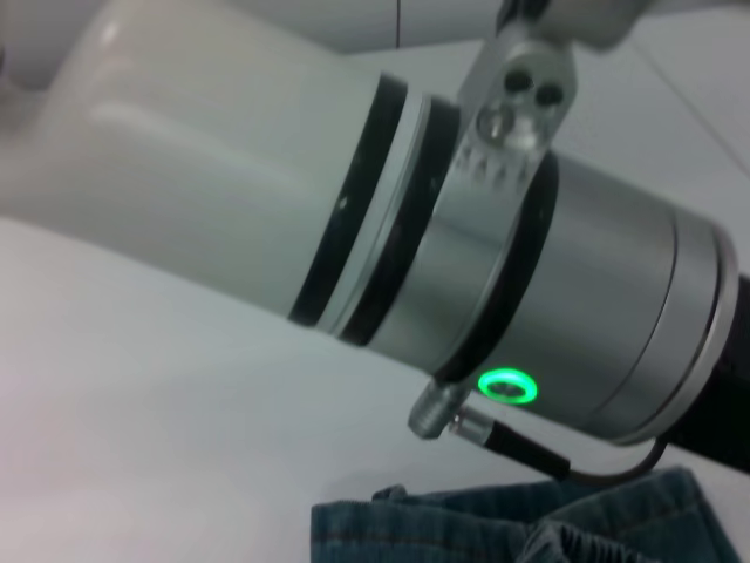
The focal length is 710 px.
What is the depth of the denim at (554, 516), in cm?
32.1
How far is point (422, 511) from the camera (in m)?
0.312
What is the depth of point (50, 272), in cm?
42.6
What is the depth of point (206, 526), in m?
0.324
